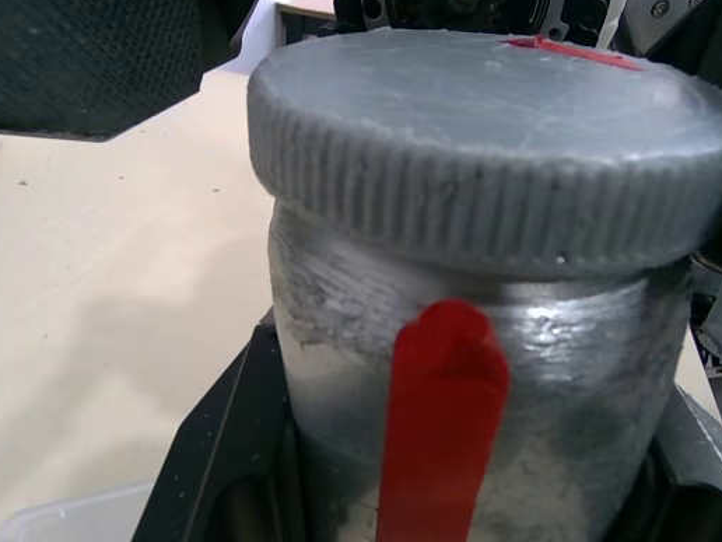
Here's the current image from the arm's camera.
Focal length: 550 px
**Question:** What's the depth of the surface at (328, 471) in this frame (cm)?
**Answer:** Approximately 6.3 cm.

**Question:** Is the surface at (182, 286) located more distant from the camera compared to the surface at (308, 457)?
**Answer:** Yes.

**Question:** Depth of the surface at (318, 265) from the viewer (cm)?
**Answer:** Approximately 5.7 cm.

